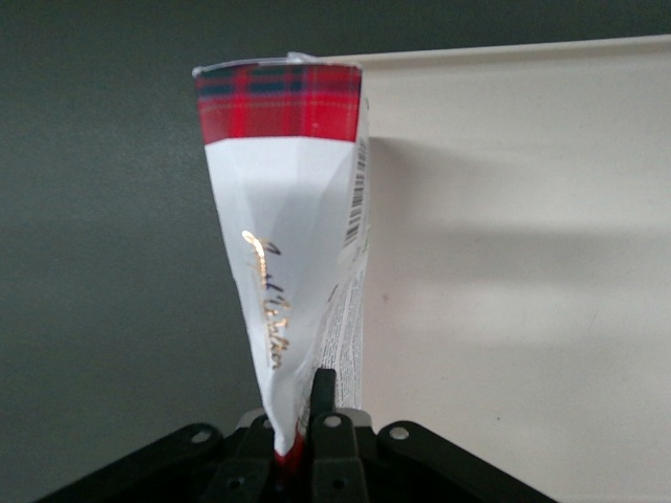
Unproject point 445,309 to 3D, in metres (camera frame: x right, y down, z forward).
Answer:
(0.061, 0.030, 0.233)

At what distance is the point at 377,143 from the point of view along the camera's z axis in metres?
0.22

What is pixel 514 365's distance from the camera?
23.5 cm

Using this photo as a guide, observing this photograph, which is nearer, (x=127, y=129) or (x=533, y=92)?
(x=533, y=92)

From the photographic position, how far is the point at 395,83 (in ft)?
0.70

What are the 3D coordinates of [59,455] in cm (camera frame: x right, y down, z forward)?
(-18.9, 13.4, 27.4)

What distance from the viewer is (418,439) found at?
0.10m

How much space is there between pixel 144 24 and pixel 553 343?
290mm

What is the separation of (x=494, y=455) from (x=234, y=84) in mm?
252

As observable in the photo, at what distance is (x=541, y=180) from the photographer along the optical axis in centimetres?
21.7

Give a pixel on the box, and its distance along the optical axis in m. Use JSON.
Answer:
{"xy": [288, 272], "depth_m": 0.096}

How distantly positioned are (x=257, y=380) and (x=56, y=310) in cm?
13.6

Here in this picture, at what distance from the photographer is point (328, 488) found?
0.08 m

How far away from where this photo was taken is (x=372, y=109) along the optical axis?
218 millimetres

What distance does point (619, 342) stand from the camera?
0.23m

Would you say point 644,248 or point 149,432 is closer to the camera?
point 644,248

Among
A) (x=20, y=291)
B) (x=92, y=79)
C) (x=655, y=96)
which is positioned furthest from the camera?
(x=20, y=291)

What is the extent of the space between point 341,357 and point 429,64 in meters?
0.16
